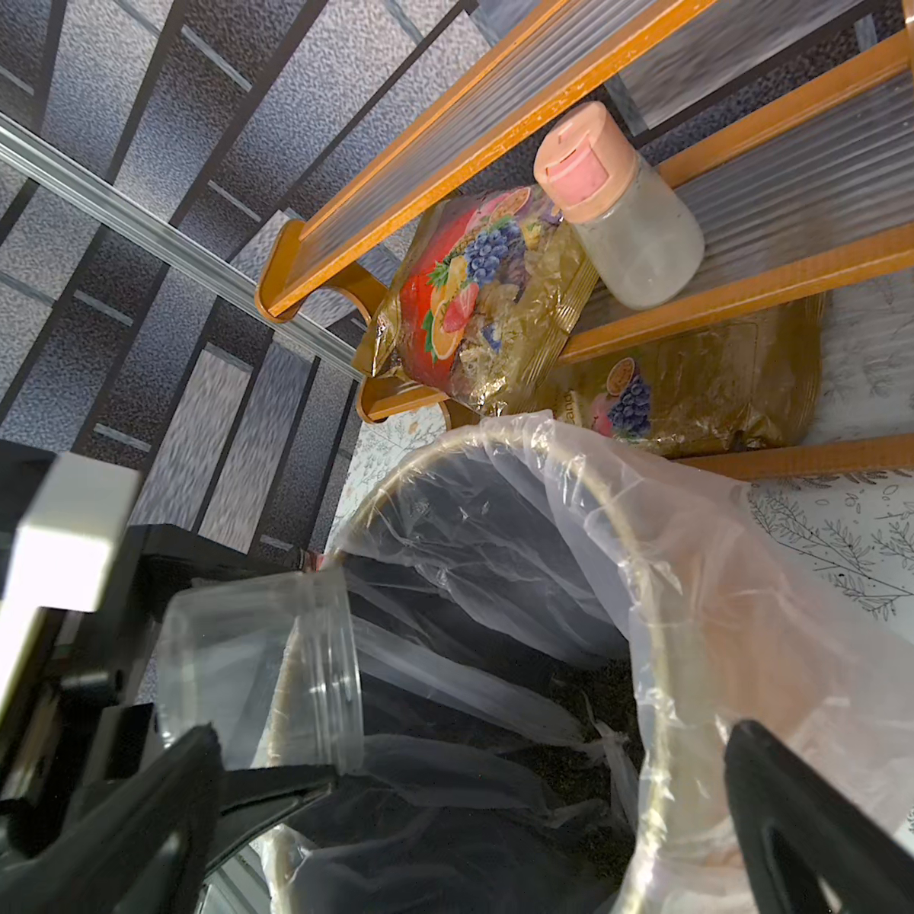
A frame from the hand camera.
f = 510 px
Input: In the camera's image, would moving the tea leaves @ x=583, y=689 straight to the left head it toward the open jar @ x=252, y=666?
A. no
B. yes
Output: B
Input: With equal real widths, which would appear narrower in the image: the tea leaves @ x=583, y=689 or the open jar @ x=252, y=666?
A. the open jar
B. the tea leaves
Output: B
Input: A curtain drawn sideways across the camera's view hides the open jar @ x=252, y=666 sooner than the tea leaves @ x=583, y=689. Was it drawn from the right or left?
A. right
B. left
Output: B
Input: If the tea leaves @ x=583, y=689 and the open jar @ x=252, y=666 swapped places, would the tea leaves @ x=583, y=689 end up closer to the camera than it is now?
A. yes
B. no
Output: A
